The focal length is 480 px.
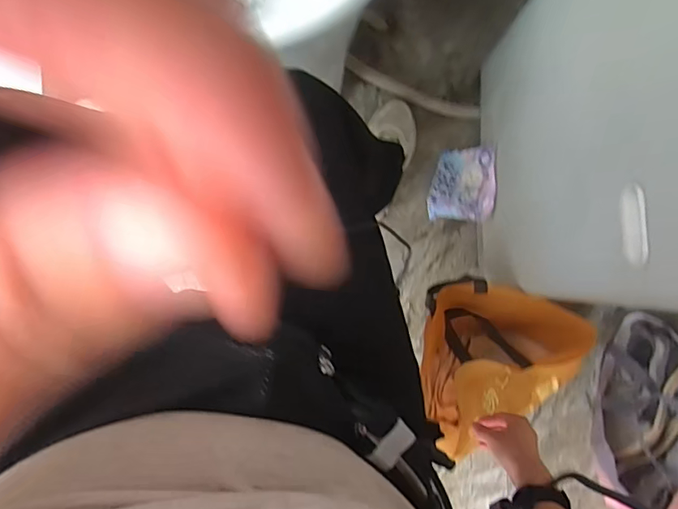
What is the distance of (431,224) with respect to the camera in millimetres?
1054

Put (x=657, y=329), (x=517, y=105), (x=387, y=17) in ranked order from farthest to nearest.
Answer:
(x=387, y=17), (x=657, y=329), (x=517, y=105)

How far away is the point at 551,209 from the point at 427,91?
46.2cm

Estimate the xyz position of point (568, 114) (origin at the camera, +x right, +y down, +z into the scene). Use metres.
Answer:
(0.326, -0.198, 0.662)

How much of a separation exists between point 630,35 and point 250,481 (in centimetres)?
62.2

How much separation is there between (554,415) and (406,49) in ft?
2.868

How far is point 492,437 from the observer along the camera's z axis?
636mm

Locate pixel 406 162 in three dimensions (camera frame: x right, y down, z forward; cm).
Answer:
(14.7, -19.6, 102.4)

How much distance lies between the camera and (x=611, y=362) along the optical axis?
0.982 metres

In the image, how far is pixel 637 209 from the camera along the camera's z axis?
492 millimetres

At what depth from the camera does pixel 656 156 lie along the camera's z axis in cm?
50.4

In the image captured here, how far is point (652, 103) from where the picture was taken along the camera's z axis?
0.515 meters

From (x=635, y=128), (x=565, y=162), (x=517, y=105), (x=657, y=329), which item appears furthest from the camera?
(x=657, y=329)

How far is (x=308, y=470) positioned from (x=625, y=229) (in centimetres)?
43.8

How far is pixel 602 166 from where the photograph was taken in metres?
0.590

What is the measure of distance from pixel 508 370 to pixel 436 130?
0.527 m

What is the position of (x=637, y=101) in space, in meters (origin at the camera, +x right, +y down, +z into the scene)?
(0.346, -0.177, 0.536)

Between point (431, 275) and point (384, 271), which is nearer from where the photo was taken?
point (384, 271)

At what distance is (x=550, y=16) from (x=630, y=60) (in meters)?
0.198

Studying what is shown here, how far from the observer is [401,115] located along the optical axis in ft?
3.307

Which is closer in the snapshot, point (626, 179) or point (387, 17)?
point (626, 179)

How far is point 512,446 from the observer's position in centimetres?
61.7
